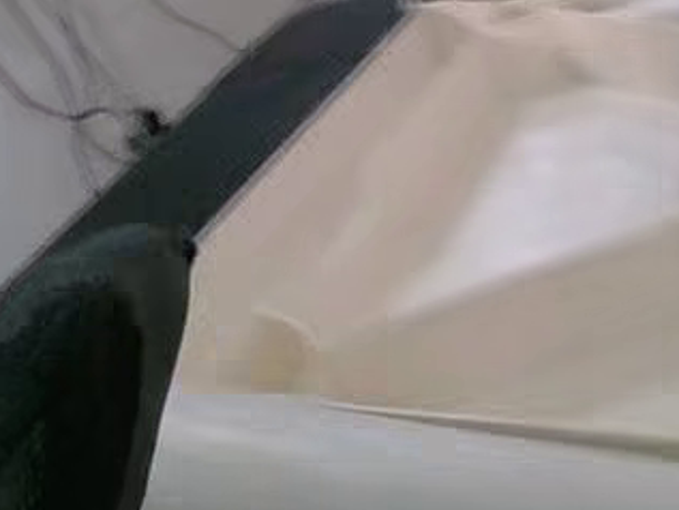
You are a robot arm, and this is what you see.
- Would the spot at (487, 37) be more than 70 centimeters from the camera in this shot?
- no
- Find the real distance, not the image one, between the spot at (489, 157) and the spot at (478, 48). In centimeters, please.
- ~8.4 centimeters
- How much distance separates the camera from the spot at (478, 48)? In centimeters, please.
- ~40.9 centimeters
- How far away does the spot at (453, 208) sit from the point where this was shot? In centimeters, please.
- ~32.7 centimeters
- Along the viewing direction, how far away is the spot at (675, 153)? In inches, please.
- ~11.2 inches
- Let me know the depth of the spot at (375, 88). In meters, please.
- ~0.395 meters
